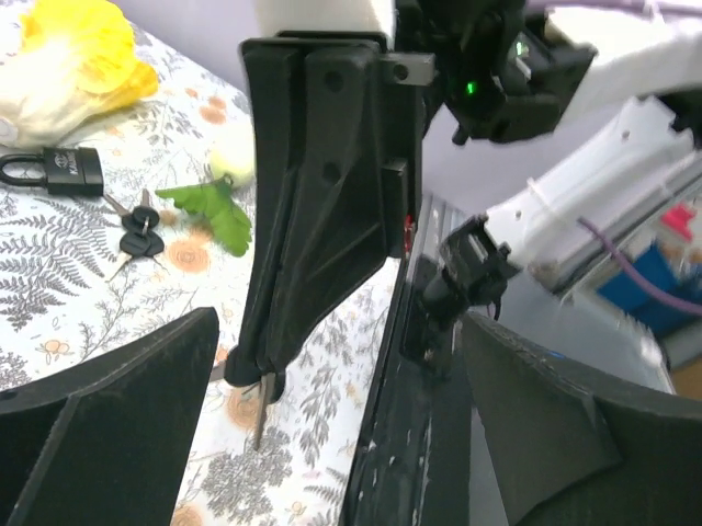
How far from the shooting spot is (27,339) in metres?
0.328

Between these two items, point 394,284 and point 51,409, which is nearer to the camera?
point 51,409

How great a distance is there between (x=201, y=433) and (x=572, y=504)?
0.324 metres

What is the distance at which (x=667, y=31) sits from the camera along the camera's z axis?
0.920 feet

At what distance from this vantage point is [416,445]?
438 mm

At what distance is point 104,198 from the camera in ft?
1.463

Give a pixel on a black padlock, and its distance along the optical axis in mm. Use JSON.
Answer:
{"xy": [56, 170], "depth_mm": 411}

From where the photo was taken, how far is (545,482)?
0.088 m

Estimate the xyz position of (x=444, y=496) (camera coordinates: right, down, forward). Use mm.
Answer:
(100, 224, 416)

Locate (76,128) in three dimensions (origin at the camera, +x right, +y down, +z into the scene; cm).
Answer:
(-30.5, -15.8, 48.7)

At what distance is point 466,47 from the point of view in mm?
241

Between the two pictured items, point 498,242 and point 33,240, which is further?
point 498,242

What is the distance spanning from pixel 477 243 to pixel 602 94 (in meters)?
0.220

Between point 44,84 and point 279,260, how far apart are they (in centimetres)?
39.0

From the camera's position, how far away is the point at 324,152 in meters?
0.164

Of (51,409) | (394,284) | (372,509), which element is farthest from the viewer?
(394,284)

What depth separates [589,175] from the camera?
0.423 m

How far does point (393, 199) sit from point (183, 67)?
0.629m
